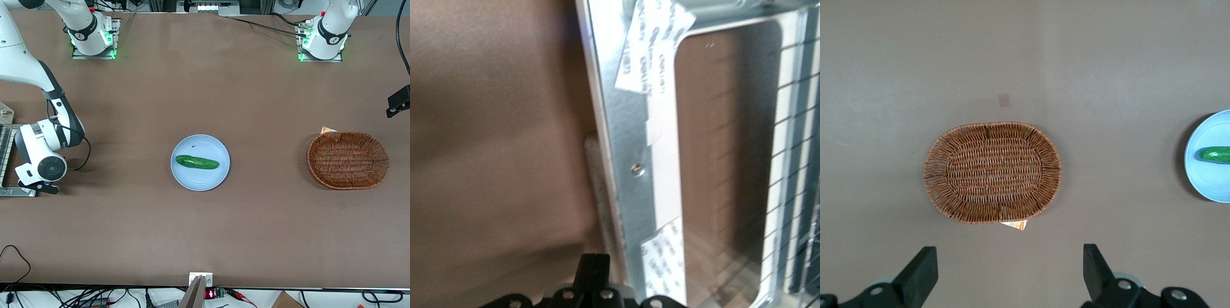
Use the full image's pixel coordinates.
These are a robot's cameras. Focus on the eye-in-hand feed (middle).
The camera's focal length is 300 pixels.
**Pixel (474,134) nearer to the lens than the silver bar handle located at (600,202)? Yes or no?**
Yes

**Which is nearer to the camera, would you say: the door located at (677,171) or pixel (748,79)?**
The door located at (677,171)

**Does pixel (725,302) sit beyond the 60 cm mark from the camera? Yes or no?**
No

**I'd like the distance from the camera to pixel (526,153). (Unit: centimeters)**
14.2 cm

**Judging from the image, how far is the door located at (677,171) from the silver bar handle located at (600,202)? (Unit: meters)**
0.046 m

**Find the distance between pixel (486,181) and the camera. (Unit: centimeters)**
13.4 cm

